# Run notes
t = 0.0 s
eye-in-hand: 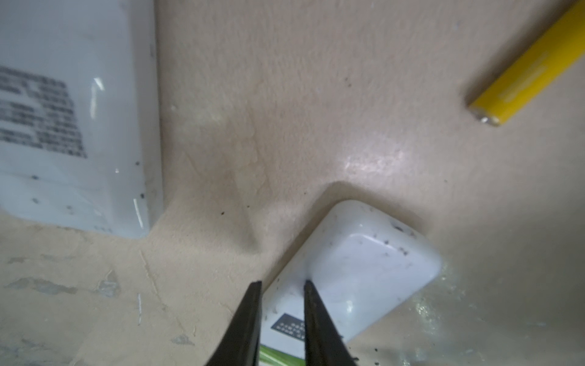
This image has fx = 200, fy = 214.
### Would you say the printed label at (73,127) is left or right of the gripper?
Left

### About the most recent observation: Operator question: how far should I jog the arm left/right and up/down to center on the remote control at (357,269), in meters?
Right by 0.032 m, up by 0.019 m

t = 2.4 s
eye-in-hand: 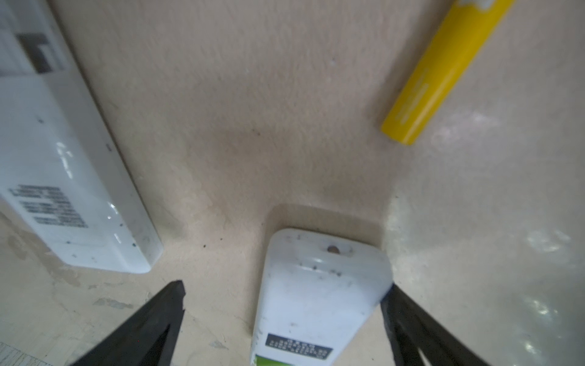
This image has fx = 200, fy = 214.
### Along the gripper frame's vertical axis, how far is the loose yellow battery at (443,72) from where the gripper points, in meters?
Up by 0.087 m

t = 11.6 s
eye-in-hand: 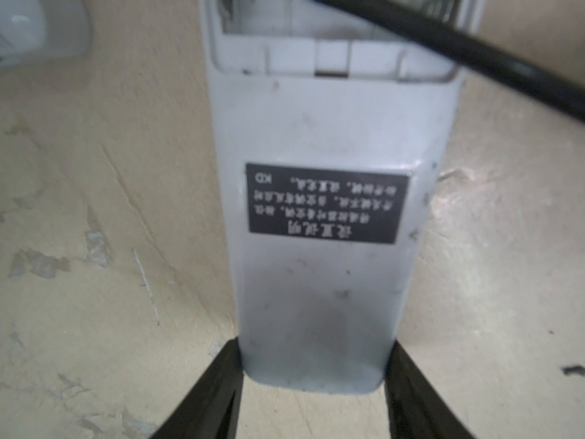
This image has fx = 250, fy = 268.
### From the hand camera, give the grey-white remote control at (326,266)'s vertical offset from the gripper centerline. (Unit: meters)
Up by 0.046 m

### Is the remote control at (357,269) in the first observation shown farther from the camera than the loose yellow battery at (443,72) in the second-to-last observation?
Yes

